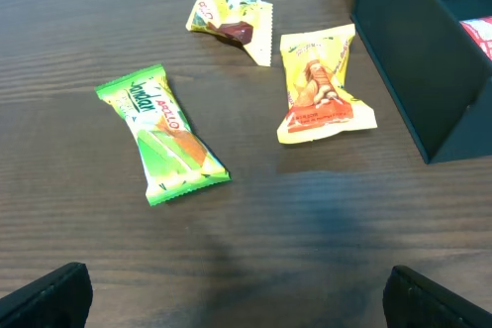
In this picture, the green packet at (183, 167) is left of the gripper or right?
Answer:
Left.
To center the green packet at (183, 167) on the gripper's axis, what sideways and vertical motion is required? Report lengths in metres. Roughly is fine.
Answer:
0.03 m left, then 0.02 m down.
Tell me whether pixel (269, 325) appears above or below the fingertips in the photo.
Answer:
Below.
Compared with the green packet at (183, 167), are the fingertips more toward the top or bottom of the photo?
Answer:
Bottom.
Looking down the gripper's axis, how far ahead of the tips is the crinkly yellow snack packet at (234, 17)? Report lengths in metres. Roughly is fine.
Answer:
0.25 m.
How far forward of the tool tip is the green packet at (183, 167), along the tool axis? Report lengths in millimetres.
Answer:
120 mm.
